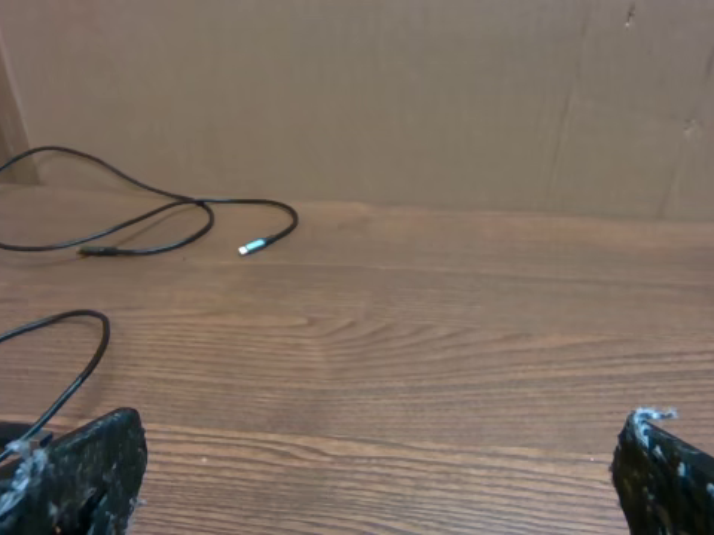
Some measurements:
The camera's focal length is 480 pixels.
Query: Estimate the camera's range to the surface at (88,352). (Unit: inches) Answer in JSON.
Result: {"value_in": 14.7}
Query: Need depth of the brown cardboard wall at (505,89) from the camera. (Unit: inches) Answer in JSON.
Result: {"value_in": 21.0}
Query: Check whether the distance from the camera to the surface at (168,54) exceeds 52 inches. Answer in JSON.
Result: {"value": false}
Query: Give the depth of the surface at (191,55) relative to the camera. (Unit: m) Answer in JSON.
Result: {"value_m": 0.555}
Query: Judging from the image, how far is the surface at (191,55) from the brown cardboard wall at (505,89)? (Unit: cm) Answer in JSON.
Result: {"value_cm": 35.6}
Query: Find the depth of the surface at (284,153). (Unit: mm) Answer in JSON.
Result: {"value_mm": 598}
